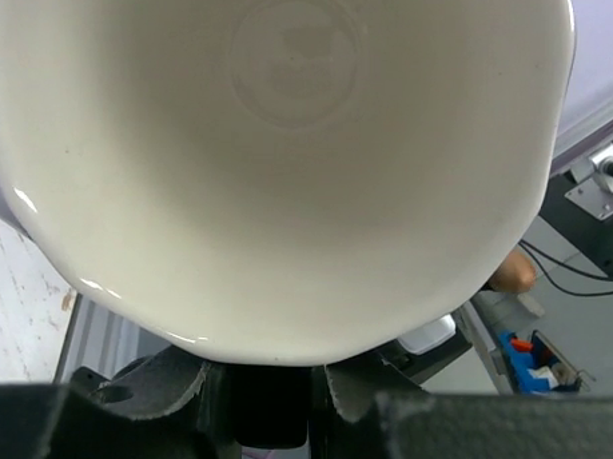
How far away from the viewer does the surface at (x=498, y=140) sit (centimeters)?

9.7 centimeters.

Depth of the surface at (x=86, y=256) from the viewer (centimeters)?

8.6 centimeters.

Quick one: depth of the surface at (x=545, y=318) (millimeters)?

3009 millimeters.

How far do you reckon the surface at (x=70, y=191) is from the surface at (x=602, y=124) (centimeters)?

77.4 centimeters.

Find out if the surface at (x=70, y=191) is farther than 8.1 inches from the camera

No.

